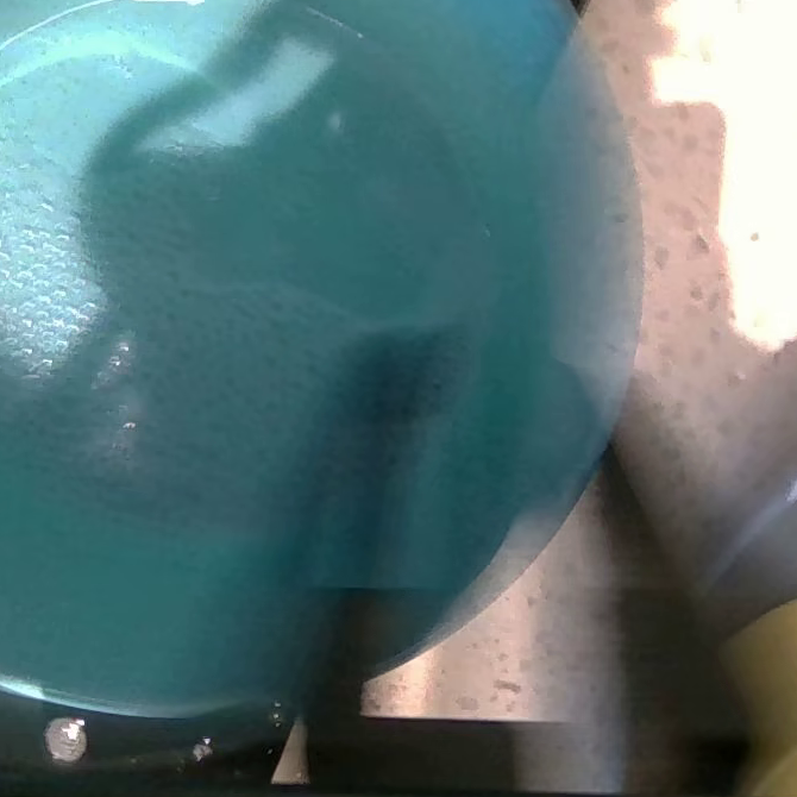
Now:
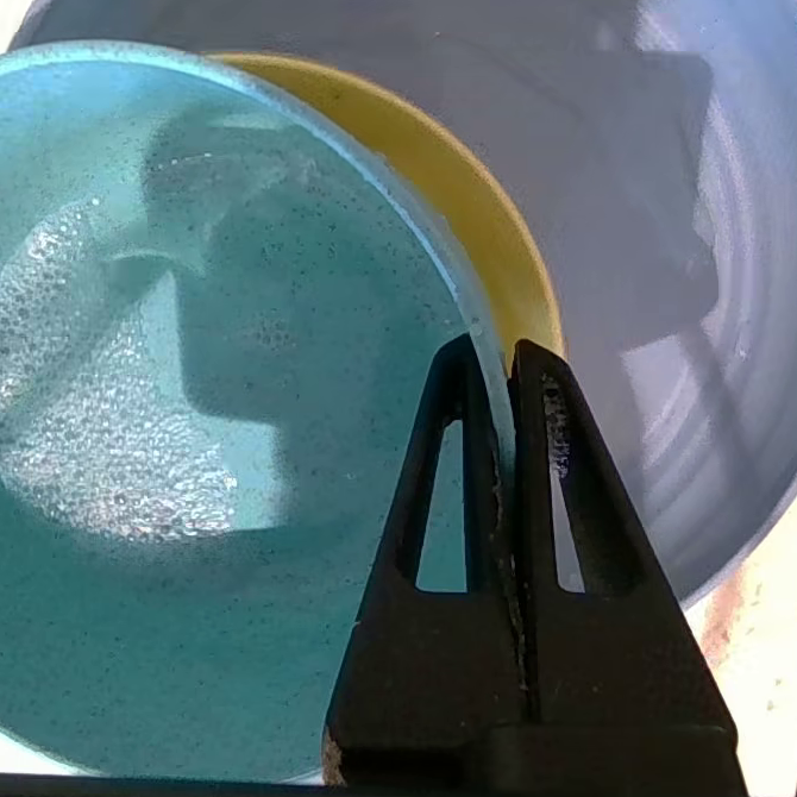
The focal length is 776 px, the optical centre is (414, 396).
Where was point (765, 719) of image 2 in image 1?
out of view
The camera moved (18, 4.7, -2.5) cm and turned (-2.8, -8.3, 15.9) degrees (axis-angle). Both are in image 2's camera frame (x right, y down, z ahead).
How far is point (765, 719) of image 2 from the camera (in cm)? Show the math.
Match in image 1: out of view, so can't triangulate
Depth by eye ≈ 23.3 cm
